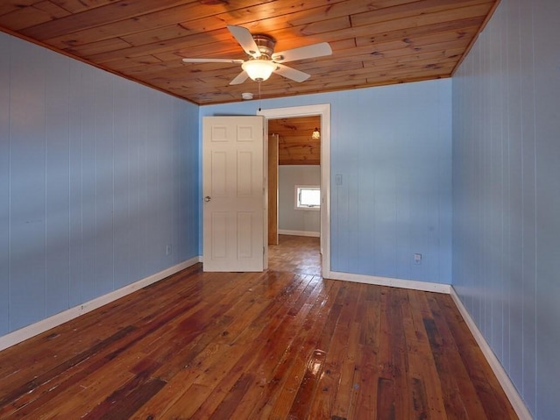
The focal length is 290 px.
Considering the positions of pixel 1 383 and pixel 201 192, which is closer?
pixel 1 383

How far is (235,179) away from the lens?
12.7 feet

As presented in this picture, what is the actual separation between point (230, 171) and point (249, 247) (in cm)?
105

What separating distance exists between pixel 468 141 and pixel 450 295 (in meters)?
1.59

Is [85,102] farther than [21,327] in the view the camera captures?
Yes

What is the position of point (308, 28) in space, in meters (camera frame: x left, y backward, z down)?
(-0.20, -2.06, -1.28)

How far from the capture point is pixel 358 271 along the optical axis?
3.49 m

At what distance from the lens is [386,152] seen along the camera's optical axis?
10.9ft

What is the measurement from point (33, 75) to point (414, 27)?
285cm

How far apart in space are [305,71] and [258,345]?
252 centimetres

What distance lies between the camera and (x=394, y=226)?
330 cm

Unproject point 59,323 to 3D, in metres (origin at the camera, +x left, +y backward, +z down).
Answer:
(1.84, -2.42, 0.94)

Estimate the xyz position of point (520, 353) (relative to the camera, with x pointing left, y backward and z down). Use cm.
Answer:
(-121, -147, 73)

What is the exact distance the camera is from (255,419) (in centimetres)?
146

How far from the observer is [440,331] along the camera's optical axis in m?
2.35

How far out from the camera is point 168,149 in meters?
3.63

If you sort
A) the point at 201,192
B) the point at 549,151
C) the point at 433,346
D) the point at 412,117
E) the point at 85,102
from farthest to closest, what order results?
the point at 201,192 → the point at 412,117 → the point at 85,102 → the point at 433,346 → the point at 549,151

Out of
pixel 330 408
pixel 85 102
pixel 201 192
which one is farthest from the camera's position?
pixel 201 192

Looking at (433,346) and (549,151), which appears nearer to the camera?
(549,151)

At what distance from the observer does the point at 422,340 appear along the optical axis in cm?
220

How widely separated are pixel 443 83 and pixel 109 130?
3.44 m

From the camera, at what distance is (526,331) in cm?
140

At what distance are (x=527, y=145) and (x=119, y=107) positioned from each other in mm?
3298
